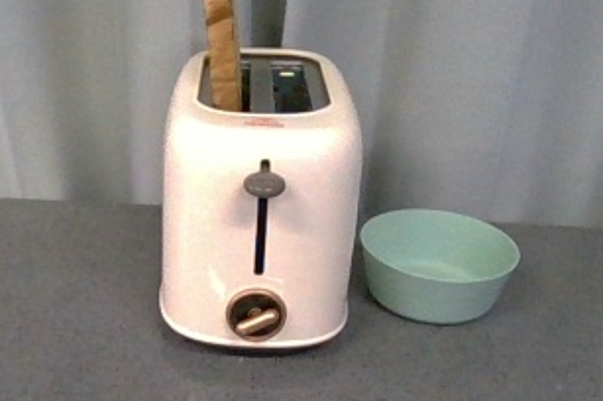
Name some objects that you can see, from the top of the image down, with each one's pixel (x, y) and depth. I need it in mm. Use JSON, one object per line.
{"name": "white toaster", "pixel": [260, 203], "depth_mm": 475}
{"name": "green bowl", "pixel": [421, 264], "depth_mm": 668}

